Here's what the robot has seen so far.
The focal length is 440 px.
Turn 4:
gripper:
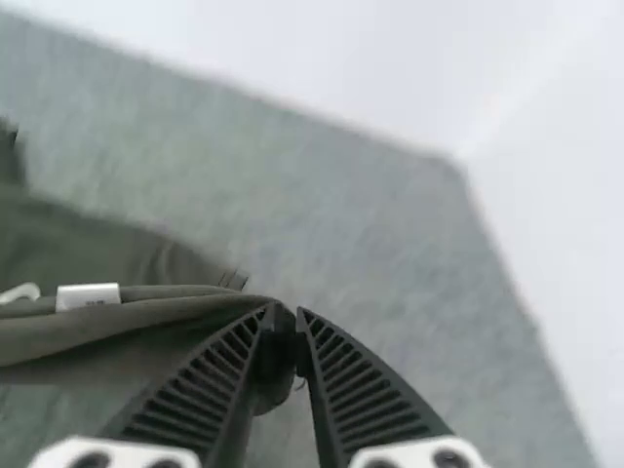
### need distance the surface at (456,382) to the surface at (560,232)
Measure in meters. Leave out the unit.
0.28

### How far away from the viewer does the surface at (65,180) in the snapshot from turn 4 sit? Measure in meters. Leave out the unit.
0.37

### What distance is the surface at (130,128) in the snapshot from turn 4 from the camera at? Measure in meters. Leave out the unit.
0.43

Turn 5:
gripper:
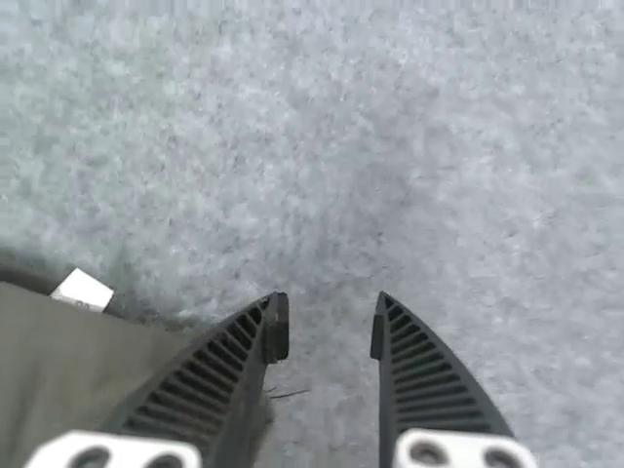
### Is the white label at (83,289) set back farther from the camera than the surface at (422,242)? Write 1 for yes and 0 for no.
0

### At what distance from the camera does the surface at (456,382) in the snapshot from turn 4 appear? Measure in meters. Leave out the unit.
0.41

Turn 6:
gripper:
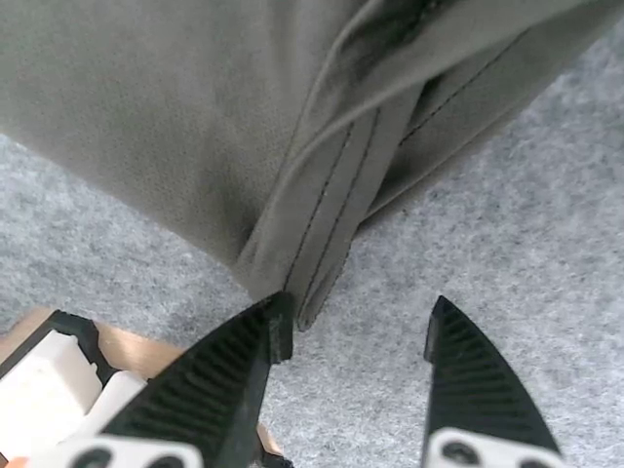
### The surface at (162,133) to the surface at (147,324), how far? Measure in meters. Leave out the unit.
0.07

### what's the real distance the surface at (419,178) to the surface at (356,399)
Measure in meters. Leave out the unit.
0.10

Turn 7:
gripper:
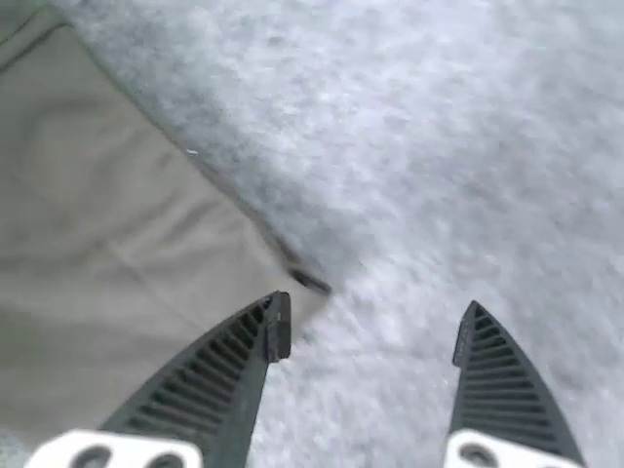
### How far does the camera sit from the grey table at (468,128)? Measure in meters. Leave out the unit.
0.19

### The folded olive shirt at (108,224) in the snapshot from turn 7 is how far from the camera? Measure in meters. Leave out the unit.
0.20

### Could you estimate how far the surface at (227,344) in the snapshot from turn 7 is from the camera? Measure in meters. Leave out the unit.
0.11

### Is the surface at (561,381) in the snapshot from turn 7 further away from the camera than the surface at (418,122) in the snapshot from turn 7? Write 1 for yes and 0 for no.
1

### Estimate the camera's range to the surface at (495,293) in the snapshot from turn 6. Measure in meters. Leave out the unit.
0.14

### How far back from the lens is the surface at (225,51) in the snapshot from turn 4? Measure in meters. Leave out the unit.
0.56

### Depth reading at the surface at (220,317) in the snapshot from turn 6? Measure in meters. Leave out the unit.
0.16

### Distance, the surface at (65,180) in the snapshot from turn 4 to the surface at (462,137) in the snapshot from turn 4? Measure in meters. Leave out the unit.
0.60

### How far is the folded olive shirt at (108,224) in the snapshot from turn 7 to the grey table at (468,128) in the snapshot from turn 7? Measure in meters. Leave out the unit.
0.16

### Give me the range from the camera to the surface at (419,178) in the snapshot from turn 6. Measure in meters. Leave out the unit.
0.12

